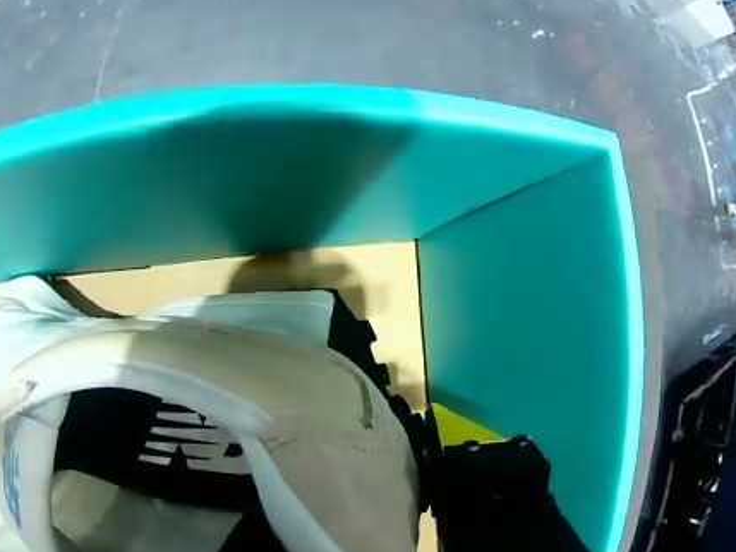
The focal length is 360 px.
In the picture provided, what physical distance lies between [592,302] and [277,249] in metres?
0.137

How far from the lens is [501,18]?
0.834 feet

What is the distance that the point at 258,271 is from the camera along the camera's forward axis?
0.583 feet

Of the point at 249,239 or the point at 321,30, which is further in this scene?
the point at 321,30

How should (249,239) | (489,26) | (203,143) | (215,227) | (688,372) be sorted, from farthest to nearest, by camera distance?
(688,372)
(489,26)
(249,239)
(215,227)
(203,143)

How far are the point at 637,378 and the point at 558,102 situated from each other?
0.280m

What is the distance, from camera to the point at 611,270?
78mm

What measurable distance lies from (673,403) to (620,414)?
7.120 feet

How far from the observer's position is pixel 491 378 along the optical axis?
0.450 ft

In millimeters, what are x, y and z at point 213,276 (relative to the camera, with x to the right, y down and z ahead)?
(-78, 0, 172)

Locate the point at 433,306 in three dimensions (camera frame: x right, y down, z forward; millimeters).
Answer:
(34, 16, 186)

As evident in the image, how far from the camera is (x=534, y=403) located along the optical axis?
11.1 cm

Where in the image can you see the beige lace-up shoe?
(189, 448)

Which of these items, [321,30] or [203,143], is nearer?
[203,143]

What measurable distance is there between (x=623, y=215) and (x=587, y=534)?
0.100 meters

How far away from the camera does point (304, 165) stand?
0.076m

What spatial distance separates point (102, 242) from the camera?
0.345 feet

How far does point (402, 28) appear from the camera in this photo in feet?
0.738
